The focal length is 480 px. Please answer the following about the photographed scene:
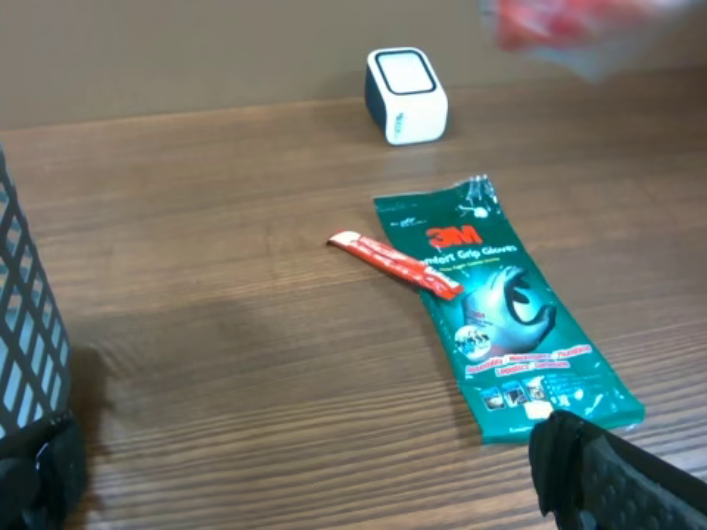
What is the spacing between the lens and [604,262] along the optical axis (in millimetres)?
527

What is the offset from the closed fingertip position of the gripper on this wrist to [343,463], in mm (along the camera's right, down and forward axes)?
(1, 111, 255)

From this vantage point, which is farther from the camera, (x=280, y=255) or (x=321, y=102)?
(x=321, y=102)

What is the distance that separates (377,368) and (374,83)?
1.360ft

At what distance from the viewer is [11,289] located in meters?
0.250

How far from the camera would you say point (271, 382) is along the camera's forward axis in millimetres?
390

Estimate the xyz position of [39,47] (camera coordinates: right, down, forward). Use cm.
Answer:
(-40.7, -28.1, 58.2)

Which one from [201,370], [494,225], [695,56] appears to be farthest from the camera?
[695,56]

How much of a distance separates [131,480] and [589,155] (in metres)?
0.668

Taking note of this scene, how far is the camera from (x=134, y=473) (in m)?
0.328

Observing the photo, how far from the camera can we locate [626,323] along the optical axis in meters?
0.469

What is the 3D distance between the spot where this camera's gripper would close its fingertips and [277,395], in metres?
0.301

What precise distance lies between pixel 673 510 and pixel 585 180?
63.8 cm

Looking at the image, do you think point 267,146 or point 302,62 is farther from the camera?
point 302,62

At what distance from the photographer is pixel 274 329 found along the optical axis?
429mm

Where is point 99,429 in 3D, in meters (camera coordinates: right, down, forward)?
(-0.194, 0.125, 0.348)

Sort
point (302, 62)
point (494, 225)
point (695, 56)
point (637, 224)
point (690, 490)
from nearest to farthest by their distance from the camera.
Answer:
point (690, 490) < point (494, 225) < point (637, 224) < point (302, 62) < point (695, 56)

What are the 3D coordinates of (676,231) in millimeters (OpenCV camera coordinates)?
(368, -38, 573)

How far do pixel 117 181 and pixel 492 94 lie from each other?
0.587m

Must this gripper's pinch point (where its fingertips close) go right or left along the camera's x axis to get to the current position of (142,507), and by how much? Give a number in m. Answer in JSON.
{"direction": "left", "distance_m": 0.136}

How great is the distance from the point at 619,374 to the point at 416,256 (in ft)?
0.673

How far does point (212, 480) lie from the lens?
0.330 m

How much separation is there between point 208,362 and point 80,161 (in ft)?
1.222

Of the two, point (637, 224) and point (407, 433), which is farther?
point (637, 224)

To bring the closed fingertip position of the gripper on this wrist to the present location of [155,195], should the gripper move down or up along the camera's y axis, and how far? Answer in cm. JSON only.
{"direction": "up", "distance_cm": 11.8}

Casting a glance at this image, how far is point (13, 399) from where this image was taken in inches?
9.52

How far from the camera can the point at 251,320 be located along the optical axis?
433 millimetres
